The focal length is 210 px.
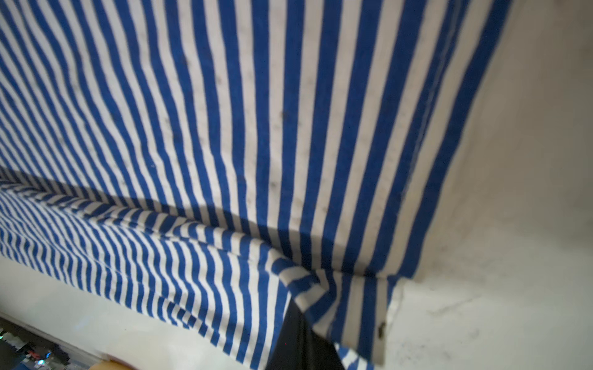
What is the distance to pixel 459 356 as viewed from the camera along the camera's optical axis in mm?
99

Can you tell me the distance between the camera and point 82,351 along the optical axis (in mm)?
328

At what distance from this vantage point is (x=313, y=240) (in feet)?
0.283

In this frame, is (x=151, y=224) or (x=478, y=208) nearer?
(x=478, y=208)

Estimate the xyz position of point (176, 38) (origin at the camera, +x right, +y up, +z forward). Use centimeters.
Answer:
(-3.9, 4.2, 6.4)

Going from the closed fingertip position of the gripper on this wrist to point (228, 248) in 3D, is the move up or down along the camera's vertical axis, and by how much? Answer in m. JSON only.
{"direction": "up", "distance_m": 0.020}

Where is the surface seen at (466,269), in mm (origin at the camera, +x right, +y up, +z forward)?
(60, -30, 76)

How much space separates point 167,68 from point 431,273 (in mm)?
119

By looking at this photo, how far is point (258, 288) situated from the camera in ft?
0.360

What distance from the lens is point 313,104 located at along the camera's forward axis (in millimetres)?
63

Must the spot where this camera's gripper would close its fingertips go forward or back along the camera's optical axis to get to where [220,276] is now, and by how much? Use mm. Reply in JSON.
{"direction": "forward", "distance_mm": 20}

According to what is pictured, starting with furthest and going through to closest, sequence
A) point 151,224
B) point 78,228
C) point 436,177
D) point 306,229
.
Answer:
point 78,228
point 151,224
point 306,229
point 436,177

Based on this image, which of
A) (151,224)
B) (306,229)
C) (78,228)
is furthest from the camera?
(78,228)

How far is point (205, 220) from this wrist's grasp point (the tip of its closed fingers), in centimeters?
5.7

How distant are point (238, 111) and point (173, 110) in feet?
0.090

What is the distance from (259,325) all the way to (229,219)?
7.5cm

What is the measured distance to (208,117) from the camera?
0.242 feet

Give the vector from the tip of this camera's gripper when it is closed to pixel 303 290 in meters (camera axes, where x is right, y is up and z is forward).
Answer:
(0.001, 0.011, -0.015)

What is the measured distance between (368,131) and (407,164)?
0.60 inches

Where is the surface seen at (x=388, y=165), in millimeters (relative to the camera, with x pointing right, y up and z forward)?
(27, 5, 65)

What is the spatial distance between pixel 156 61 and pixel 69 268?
19.8 centimetres

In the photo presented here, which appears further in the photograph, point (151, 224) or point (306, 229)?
point (151, 224)

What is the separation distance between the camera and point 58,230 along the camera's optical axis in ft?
0.458

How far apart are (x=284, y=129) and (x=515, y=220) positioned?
77 millimetres

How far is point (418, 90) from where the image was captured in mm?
55

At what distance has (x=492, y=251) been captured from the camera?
70 mm
